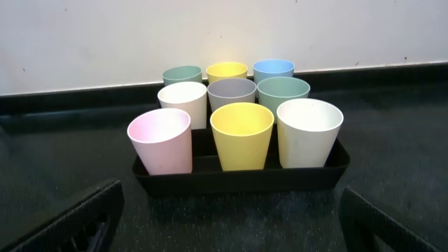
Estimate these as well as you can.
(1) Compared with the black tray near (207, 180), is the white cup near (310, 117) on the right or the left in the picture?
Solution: right
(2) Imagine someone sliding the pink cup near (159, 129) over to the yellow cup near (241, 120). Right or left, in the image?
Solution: right
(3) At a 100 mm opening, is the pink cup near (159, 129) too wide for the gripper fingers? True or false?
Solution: false
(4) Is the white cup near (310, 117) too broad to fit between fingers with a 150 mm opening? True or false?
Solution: false
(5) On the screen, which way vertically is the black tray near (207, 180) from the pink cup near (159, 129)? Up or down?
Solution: down
